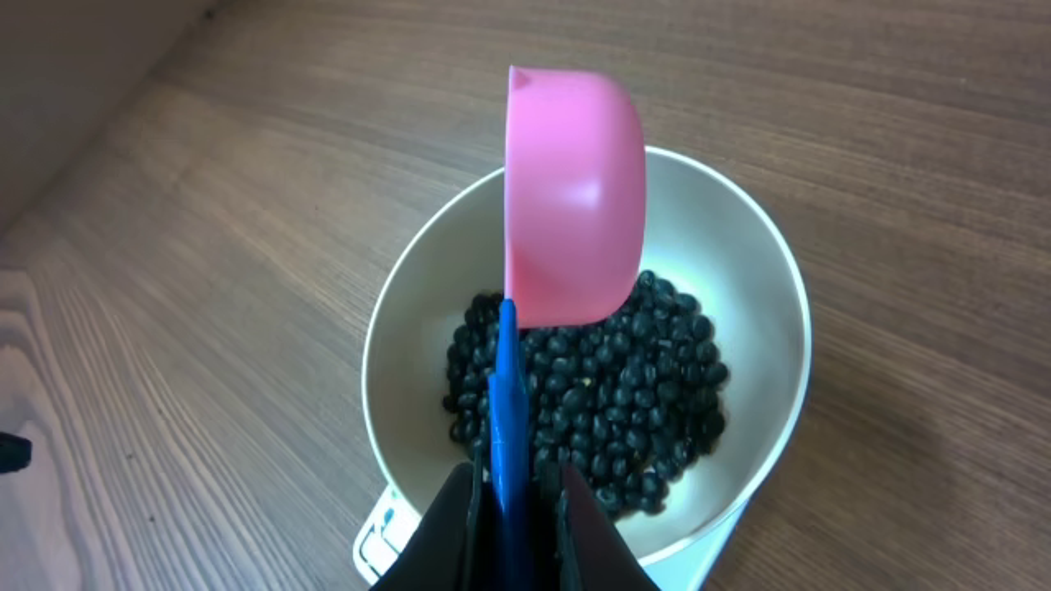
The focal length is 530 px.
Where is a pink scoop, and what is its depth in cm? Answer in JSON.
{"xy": [575, 173], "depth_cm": 13.0}
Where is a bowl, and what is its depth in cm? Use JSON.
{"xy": [713, 245], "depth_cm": 22.0}
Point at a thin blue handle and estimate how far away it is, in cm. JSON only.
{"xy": [509, 399], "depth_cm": 8.8}
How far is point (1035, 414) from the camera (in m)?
0.214
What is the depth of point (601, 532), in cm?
6.8
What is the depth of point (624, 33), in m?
0.396
